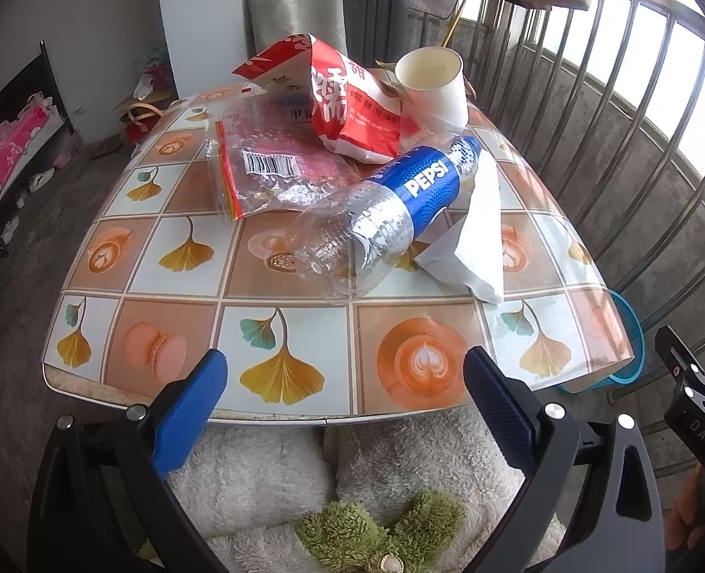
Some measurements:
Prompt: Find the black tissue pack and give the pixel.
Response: Not found

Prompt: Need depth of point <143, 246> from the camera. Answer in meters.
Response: 0.230

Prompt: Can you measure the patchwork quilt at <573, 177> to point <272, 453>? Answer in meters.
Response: Not in view

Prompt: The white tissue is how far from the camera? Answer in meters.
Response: 0.206

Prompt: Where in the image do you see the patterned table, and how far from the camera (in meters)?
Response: <296, 339>, 0.195 metres

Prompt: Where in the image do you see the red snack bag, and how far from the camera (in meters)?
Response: <349, 105>, 0.215 metres

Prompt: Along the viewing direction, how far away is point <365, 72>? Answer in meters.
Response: 0.223

